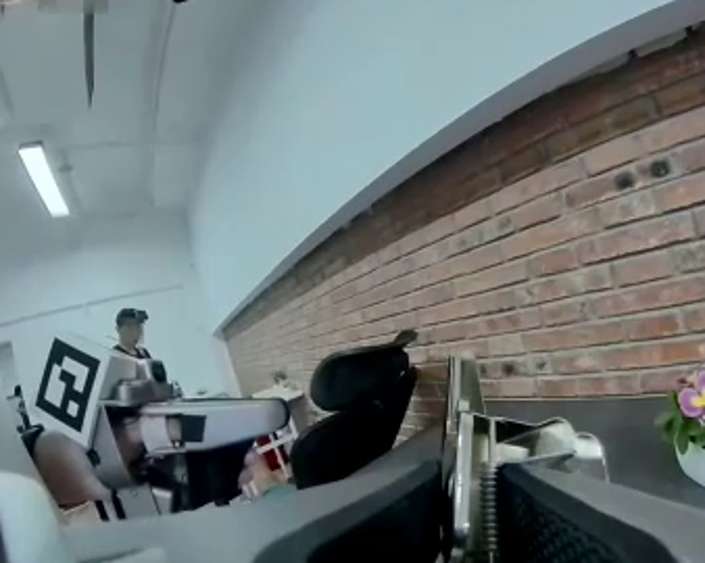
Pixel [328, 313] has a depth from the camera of 58.8 inches.
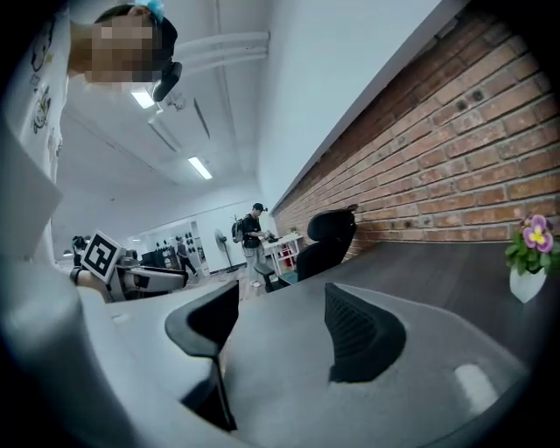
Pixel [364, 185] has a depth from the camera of 26.5 inches.
